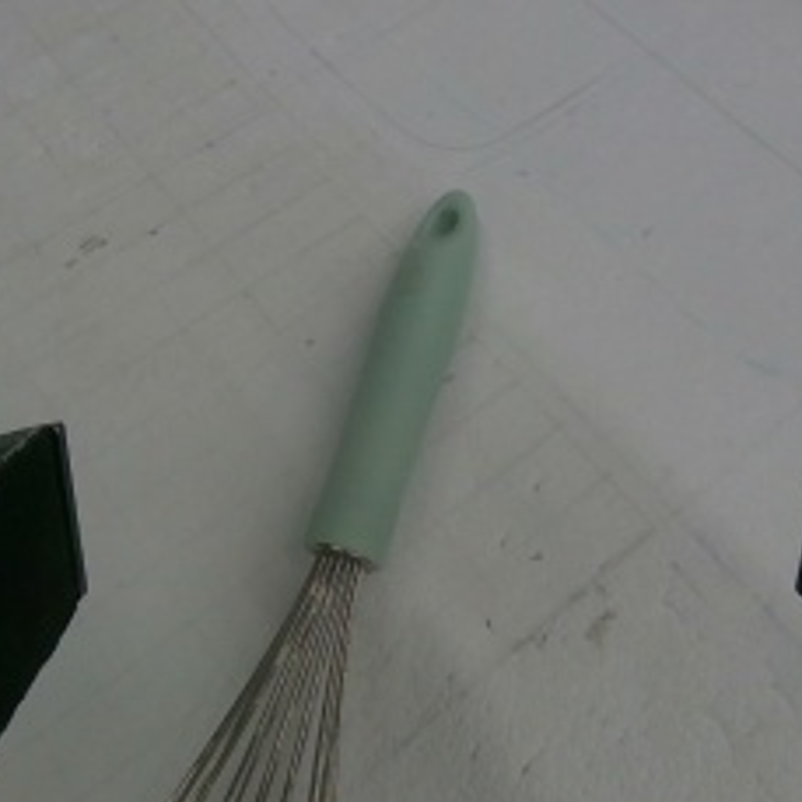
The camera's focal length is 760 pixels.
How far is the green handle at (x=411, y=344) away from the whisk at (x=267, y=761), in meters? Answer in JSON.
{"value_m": 0.117}

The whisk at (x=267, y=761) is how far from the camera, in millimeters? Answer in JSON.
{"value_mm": 192}

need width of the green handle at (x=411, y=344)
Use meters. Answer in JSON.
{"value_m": 0.022}

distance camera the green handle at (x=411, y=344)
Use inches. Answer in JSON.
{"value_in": 8.5}

